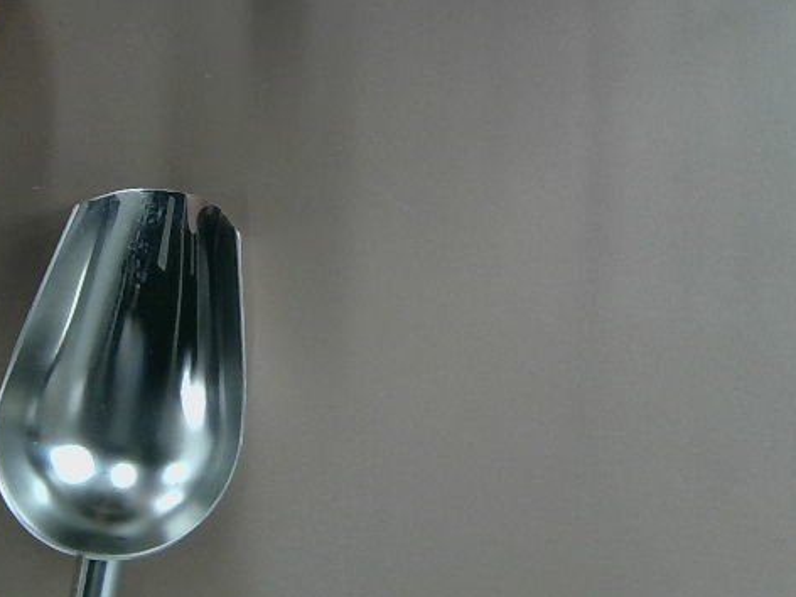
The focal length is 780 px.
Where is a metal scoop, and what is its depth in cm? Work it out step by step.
Pixel: (129, 375)
Edges: (73, 556), (196, 202)
Apparent span = √((196 - 73)² + (556 - 202)²) = 375 px
Real span ≈ 14.8 cm
Depth = focal length × real span / apparent span = 780 × 14.8 / 375 = 30.8 cm
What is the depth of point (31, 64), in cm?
34.3
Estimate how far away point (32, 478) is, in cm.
30.8
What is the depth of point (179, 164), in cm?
34.6
